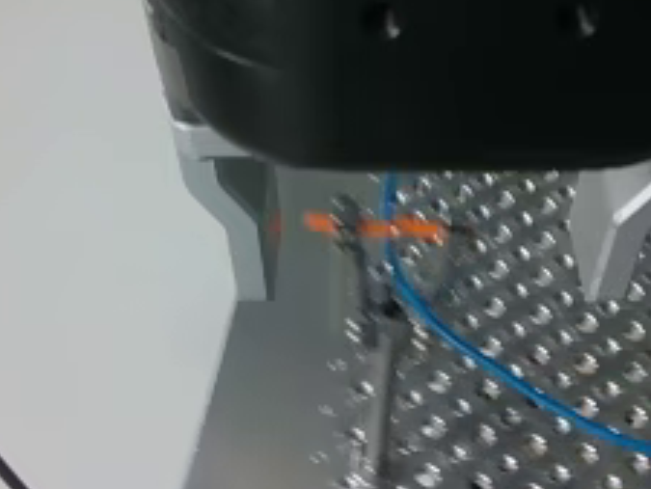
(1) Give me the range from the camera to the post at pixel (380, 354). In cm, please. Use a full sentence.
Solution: The range from the camera to the post at pixel (380, 354) is 25.8cm.
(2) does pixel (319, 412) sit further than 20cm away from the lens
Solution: Yep.
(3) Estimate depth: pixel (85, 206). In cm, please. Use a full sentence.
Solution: Measured from the camera, pixel (85, 206) is 42.7cm away.
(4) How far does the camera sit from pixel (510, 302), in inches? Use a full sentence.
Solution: The camera sees pixel (510, 302) at a depth of 15.1in.
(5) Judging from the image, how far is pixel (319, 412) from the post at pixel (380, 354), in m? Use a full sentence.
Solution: The distance of pixel (319, 412) from the post at pixel (380, 354) is about 0.107m.
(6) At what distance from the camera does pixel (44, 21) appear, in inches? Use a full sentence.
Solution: The z-distance from the camera to pixel (44, 21) is 19.9in.
